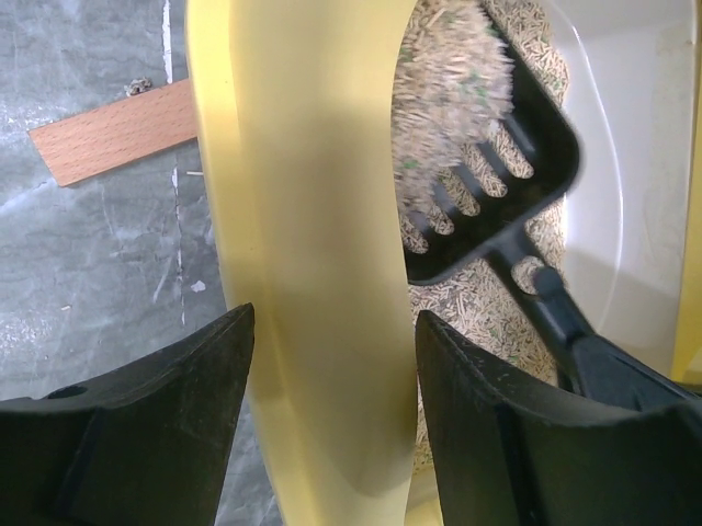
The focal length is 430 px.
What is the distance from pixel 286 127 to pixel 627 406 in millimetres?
192

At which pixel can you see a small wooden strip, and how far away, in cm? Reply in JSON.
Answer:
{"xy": [110, 143], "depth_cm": 19.2}

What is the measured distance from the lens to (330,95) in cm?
9.6

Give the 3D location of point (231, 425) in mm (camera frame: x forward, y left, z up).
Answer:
(127, 35, -48)

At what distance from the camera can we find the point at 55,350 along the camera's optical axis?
20.4 centimetres

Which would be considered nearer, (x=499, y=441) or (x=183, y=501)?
(x=499, y=441)

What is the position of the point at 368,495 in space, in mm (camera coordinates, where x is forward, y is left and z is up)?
(119, -5, -64)

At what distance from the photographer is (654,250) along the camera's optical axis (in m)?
0.274

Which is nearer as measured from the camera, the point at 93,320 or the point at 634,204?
the point at 93,320

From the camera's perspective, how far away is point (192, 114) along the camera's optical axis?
0.197 metres

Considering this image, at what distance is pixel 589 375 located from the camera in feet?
0.635

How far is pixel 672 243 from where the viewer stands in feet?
0.863

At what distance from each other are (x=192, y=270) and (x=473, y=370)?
173mm

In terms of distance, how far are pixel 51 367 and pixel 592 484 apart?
0.233m

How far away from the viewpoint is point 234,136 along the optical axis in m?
0.126

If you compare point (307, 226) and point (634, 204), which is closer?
point (307, 226)

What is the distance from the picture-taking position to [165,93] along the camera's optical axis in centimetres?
19.3

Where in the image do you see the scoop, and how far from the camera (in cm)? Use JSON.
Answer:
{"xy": [494, 164], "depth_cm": 19.8}

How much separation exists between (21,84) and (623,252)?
1.156 feet
